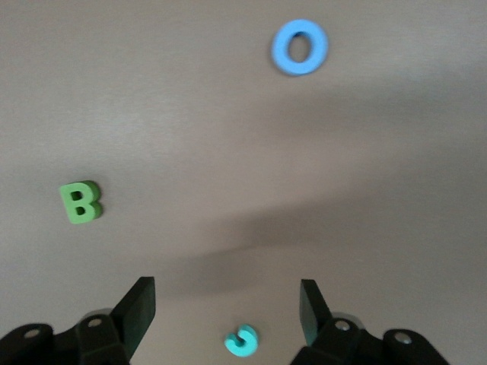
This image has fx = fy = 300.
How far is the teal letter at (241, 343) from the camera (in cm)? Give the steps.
Physical size: about 2.6 cm
Opposite edges: (230, 351), (256, 333)
Apparent size = sqrt((256 - 230)^2 + (351 - 333)^2) = 32 px
Distance from the camera = focal length * physical size / apparent size = 300 * 2.6 / 32 = 24.4 cm
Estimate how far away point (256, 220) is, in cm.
22.5
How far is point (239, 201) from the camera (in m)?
0.222
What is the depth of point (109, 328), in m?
0.108
